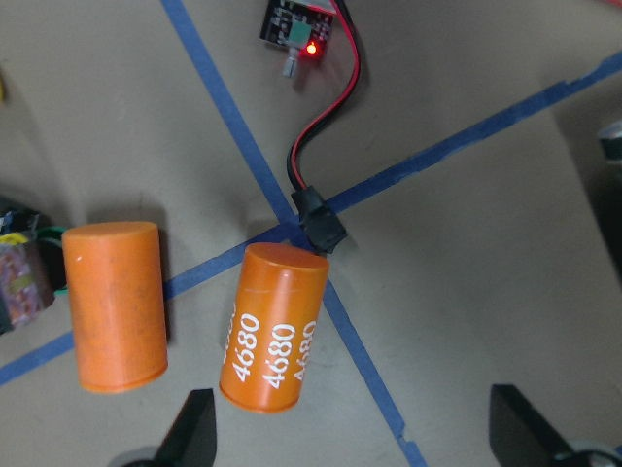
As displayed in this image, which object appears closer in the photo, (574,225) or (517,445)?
(517,445)

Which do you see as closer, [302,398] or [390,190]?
[390,190]

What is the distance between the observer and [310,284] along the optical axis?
0.217 metres

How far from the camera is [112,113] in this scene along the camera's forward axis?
24.6 cm

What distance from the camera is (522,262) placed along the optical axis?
27.0 centimetres

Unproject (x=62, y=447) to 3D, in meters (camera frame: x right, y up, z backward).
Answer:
(-0.155, -0.131, -0.278)

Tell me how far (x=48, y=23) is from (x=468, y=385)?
31.8 cm

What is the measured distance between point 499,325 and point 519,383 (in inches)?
1.68

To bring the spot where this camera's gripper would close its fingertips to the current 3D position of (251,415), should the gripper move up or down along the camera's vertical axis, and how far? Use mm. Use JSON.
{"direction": "down", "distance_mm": 55}

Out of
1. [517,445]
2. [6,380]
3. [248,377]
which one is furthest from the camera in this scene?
[6,380]

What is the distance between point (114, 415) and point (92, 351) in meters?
0.071

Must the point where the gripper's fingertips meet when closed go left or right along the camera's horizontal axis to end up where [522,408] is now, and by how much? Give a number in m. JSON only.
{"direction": "right", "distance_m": 0.046}

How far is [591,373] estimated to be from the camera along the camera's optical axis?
0.938 feet

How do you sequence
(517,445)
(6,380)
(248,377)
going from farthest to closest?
(6,380) > (248,377) > (517,445)

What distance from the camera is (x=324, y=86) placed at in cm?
24.8

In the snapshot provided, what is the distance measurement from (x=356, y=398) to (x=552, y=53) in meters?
0.232

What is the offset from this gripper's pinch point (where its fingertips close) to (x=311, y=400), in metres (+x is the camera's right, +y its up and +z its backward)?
(-0.014, -0.045, -0.121)

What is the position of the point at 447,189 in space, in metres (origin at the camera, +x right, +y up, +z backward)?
(0.077, 0.027, -0.261)

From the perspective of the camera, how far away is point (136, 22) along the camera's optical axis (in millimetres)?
238

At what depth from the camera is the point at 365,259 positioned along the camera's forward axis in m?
0.266

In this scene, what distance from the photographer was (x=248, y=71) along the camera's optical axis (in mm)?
245

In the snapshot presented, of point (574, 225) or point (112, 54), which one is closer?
point (112, 54)

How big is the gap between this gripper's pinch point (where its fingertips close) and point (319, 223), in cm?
10.9

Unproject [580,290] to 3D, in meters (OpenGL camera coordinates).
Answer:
(0.163, -0.034, -0.275)

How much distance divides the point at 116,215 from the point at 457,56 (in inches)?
8.29

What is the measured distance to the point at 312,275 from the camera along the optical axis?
21.7 centimetres

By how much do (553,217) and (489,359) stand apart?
0.095 meters
